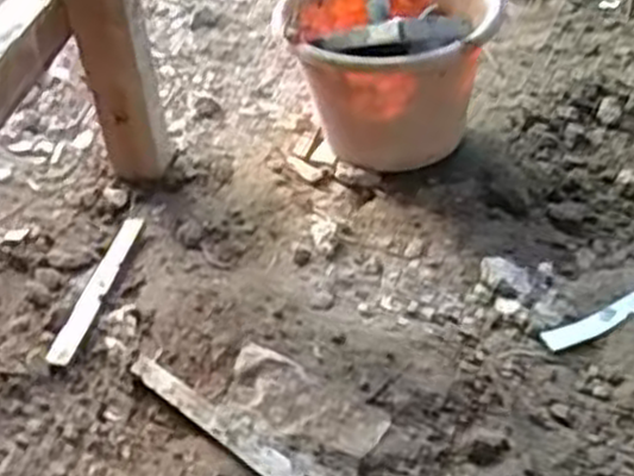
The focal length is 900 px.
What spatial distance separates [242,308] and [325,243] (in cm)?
12.6

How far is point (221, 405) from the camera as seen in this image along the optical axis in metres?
0.780

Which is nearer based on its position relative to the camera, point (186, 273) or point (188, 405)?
point (188, 405)

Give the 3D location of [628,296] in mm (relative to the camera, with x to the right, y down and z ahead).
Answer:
(301, 57, 853)

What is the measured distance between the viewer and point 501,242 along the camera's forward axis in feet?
3.070

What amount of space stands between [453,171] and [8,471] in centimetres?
56.0

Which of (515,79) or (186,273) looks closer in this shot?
(186,273)

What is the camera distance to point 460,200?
3.235 feet

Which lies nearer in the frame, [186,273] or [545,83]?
[186,273]

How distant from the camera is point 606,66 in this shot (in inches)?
46.78

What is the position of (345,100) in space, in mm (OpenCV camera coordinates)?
(30, -142, 924)

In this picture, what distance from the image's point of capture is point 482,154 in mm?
1031

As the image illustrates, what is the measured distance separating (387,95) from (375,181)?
0.131 metres

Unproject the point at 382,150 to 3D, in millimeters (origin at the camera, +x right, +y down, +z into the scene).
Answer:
(75, -100, 1020)

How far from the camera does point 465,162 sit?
40.22 inches

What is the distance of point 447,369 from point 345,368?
92 mm

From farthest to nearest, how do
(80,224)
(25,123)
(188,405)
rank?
(25,123) → (80,224) → (188,405)

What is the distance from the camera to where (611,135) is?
1.060 m

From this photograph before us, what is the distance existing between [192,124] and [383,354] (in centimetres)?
42.7

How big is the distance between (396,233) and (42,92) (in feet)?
1.780

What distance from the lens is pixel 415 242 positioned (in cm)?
92.7

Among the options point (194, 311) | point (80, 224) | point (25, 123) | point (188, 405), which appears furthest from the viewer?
point (25, 123)

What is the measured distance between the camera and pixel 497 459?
729mm
